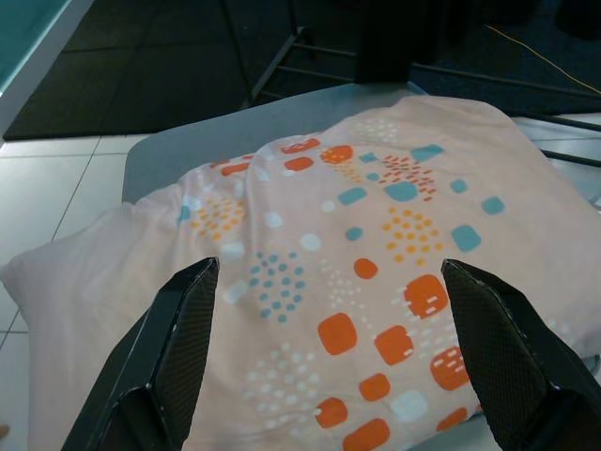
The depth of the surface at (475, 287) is 0.094 m.
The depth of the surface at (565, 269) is 0.292 m.
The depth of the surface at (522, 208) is 0.323 m.
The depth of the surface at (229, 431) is 0.252 m.
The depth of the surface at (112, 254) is 0.364 m.
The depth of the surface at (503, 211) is 0.323 m.
